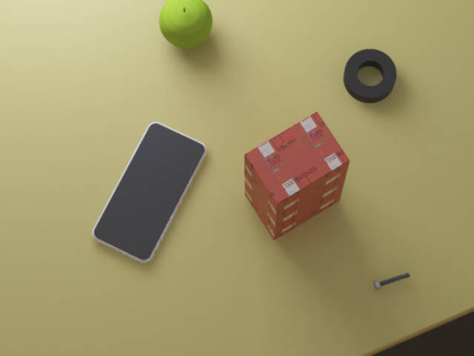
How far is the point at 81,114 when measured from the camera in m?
1.545

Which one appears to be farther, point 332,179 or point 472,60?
point 472,60

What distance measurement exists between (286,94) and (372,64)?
0.109m

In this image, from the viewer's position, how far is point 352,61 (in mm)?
1540

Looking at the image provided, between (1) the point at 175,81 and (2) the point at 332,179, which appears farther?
(1) the point at 175,81

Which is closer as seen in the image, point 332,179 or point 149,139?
point 332,179

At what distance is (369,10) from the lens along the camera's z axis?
62.12 inches

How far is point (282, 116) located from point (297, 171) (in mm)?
201

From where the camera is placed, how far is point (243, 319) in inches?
58.10

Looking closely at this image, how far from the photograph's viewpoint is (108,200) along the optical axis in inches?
59.39

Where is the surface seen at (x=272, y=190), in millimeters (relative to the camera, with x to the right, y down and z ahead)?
(36, 13, 1347)

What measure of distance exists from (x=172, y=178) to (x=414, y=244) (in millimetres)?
290

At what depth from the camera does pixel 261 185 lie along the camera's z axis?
4.479 ft

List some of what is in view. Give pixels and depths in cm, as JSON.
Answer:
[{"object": "box", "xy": [295, 175], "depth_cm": 135.1}, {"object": "bolt", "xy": [389, 280], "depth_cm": 147.8}]

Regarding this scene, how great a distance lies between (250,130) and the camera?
1538 mm

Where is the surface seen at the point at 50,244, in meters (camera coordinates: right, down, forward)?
(-0.215, 0.077, 1.502)

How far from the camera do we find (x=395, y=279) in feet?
4.851

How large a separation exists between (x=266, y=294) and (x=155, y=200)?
16.9 centimetres
